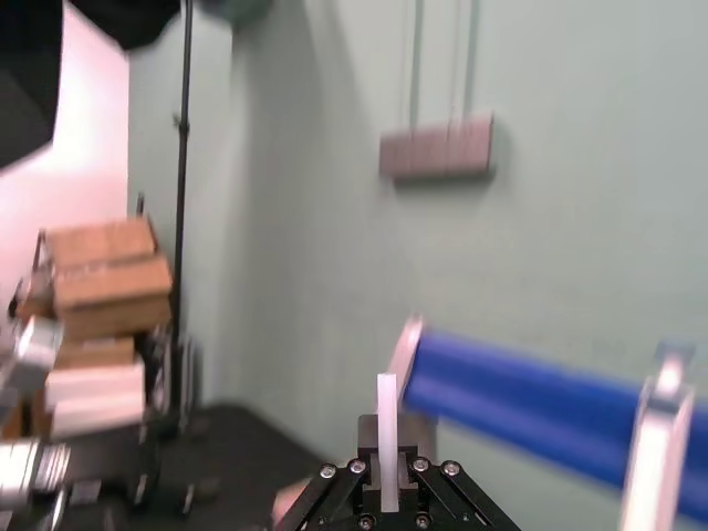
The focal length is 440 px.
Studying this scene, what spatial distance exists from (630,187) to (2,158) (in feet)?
4.253

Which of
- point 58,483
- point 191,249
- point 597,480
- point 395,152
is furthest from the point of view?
point 191,249

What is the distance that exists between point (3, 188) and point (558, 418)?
2.551m

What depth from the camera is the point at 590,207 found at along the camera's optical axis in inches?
25.72

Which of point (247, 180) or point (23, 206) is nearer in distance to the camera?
point (247, 180)

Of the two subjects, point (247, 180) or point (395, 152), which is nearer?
point (395, 152)

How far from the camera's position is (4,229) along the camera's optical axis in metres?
2.061

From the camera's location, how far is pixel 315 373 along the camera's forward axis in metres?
1.165

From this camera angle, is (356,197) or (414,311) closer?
(414,311)

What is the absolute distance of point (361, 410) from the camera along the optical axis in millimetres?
1039

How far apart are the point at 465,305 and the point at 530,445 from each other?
513 millimetres

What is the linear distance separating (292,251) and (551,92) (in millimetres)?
763

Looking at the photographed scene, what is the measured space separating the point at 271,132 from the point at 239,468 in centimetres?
96.1

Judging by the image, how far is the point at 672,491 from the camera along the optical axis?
241mm

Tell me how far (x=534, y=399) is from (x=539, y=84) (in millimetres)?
574

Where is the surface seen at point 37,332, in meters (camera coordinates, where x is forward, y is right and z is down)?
(0.321, -0.239, 0.045)

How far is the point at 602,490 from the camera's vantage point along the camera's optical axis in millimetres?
642

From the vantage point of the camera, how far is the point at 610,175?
2.076 ft

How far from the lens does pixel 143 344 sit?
1.750m

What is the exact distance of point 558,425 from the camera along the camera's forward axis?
0.309 meters

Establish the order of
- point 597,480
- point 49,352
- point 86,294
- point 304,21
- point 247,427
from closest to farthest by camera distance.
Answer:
1. point 597,480
2. point 49,352
3. point 247,427
4. point 304,21
5. point 86,294

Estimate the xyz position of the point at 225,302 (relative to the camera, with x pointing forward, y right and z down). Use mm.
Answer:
(1542, -471, 106)

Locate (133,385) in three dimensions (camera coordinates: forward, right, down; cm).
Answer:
(157.9, -82.0, 41.3)
